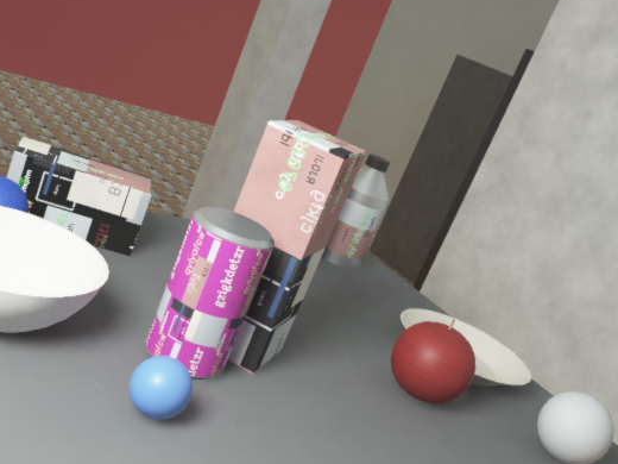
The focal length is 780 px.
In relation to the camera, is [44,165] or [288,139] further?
[44,165]

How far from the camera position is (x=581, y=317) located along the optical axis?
106.9 centimetres

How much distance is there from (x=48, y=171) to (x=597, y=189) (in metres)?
0.726

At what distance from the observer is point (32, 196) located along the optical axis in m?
0.738

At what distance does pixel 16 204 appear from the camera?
67.0 cm

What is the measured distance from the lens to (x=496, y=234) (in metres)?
1.194

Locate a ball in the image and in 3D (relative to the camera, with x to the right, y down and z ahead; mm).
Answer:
(575, 427), at (237, 173, 697)

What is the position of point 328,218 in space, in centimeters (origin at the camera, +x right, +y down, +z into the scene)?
(1.6, -1.1, 64.1)

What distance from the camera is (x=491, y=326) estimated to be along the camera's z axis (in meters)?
1.177

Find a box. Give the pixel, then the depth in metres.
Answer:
(298,225), 0.615 metres

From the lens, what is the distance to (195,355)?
0.590m

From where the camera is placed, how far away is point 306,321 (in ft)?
2.633

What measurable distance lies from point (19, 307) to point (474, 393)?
0.478m

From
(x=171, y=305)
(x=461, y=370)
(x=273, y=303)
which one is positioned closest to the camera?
(x=171, y=305)

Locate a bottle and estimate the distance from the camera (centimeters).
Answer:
(359, 215), 101.0 centimeters

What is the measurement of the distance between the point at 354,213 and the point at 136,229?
1.092 feet

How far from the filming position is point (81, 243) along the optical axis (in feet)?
2.058

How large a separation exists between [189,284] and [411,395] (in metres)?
0.258

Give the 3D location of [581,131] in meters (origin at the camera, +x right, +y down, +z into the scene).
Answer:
(0.381, -0.140, 1.108)
